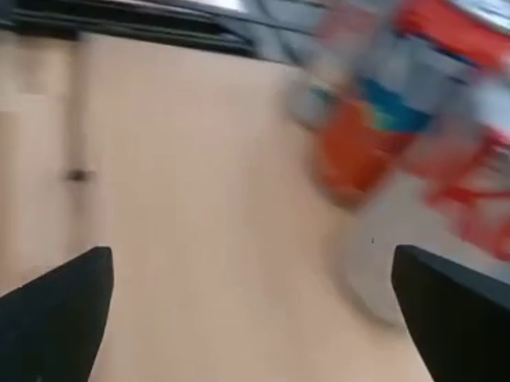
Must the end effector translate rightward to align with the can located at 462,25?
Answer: Yes.
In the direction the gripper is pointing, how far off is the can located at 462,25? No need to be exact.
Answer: Still 11 centimeters.
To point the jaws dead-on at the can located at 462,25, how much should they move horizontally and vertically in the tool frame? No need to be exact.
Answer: Move 9 centimeters to the right and 5 centimeters up.
